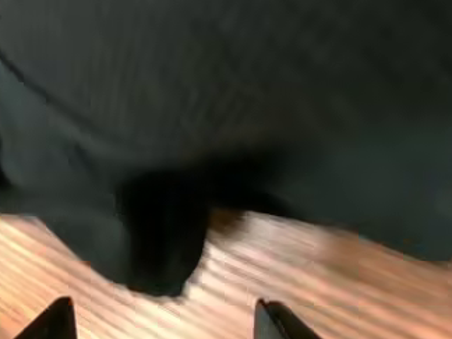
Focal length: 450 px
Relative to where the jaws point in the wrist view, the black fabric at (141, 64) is five centimetres up.
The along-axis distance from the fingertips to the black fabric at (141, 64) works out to three centimetres.
